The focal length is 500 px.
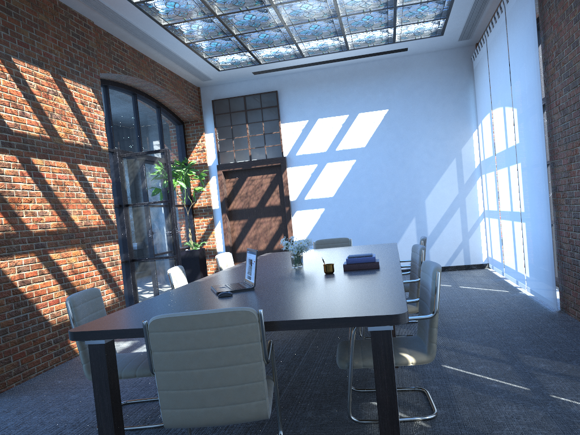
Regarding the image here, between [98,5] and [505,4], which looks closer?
[98,5]

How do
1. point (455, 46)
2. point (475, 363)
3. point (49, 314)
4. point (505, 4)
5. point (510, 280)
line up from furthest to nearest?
point (455, 46) > point (510, 280) > point (505, 4) > point (49, 314) > point (475, 363)

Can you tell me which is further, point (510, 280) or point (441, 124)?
point (441, 124)

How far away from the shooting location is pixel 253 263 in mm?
3649

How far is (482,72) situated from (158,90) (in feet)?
17.5

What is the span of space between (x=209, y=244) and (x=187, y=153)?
74.0 inches

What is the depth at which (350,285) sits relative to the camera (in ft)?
10.9

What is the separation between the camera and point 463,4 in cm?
698

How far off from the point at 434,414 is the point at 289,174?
280 inches

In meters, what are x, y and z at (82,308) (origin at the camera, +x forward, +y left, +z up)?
(3.44, 1.42, -0.49)

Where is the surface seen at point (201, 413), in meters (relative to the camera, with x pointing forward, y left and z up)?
(2.35, 0.41, -0.82)

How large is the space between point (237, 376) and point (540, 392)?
2.16 meters

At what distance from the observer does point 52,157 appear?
17.7 feet

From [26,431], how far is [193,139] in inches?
288

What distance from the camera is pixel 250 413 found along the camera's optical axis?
7.74ft

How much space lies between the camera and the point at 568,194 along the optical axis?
193 inches

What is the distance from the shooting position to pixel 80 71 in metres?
6.02

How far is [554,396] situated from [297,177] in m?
7.02

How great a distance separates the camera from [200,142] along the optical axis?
9.97 metres

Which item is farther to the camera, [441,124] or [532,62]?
[441,124]

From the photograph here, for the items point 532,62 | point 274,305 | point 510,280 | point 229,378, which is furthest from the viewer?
point 510,280

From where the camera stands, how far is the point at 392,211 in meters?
9.39

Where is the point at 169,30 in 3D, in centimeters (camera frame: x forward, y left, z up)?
(693, 166, 286)
